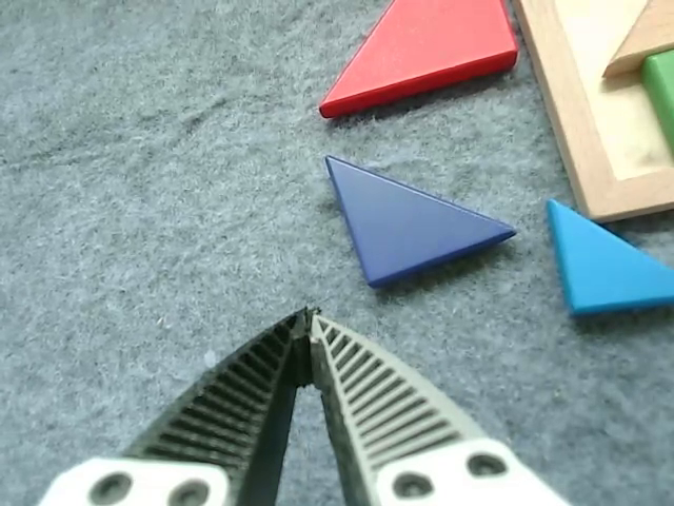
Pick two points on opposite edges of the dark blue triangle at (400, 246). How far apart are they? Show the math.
True span ≈ 3.0 cm
Edge pixels: (386, 283), (422, 191)
Apparent span = √((422 - 386)² + (283 - 191)²) = 99 px
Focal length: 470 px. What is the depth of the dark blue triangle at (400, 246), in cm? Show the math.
Distance = focal length × true span / apparent span = 470 × 3.0 / 99 = 14.2 cm
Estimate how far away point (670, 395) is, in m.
0.126
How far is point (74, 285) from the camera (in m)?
0.187
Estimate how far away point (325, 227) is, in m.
0.164
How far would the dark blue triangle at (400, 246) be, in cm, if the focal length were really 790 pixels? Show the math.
Distance = focal length × true span / apparent span = 790 × 3.0 / 99 = 23.9 cm
